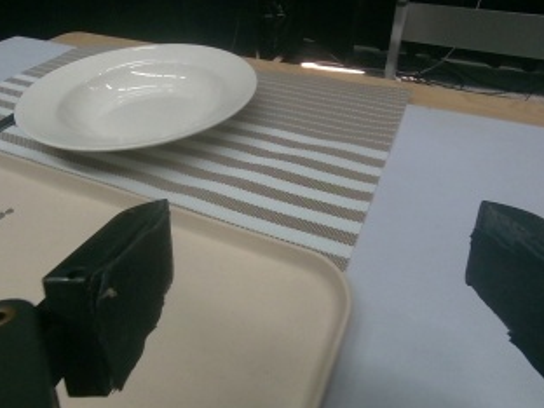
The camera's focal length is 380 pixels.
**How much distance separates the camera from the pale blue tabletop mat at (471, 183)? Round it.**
about 11 in

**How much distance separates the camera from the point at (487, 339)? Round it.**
about 8 in

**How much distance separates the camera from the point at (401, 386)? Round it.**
about 7 in

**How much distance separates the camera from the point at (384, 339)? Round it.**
about 8 in

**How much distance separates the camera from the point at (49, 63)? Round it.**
about 19 in

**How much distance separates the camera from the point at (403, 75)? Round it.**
about 72 in

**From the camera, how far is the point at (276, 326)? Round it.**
about 8 in

